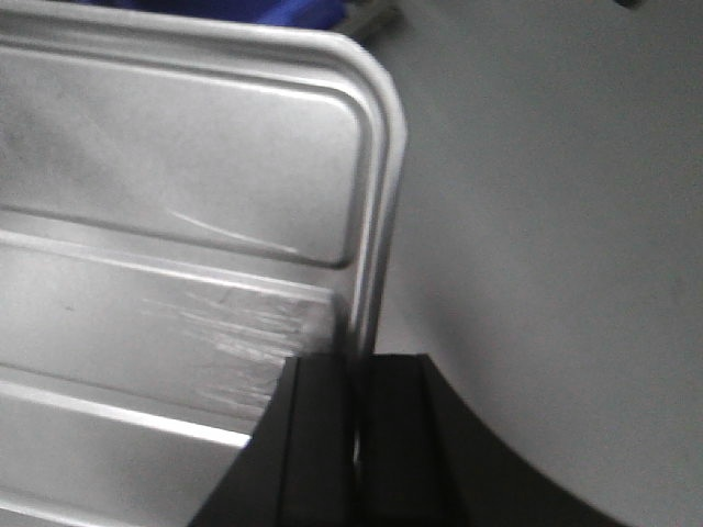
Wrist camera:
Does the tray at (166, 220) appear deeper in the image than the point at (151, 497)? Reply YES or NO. NO
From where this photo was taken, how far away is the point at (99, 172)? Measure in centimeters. It's 12.6 cm away.
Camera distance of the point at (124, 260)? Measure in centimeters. The point at (124, 260) sits about 13.1 cm away.
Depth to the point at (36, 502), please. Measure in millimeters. Maybe 156 mm.
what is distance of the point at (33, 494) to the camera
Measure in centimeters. Roughly 15.5 cm from the viewpoint.
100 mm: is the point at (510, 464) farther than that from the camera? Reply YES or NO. NO
